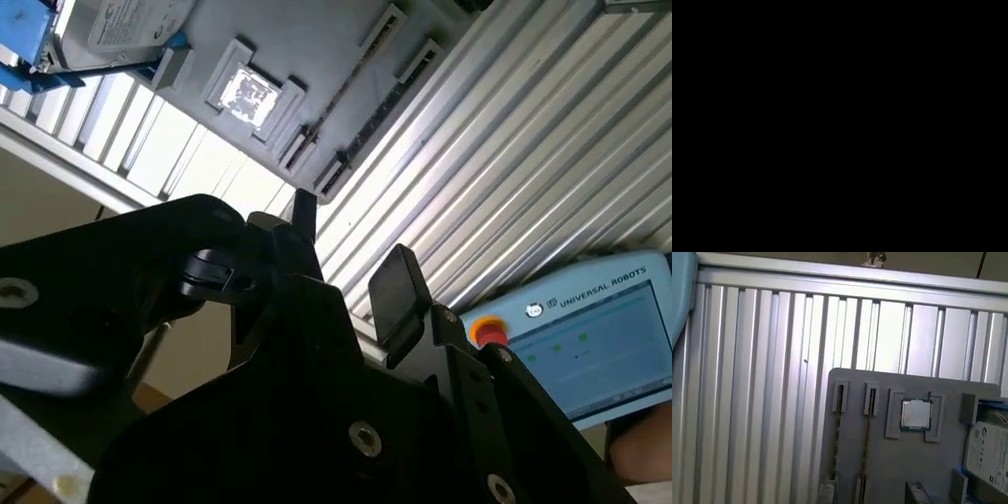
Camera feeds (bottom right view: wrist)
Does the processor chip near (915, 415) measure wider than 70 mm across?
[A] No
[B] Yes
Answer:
A
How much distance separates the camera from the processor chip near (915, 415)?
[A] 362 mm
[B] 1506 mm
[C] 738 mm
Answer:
A
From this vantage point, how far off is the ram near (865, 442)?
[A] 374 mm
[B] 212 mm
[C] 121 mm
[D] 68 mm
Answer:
A
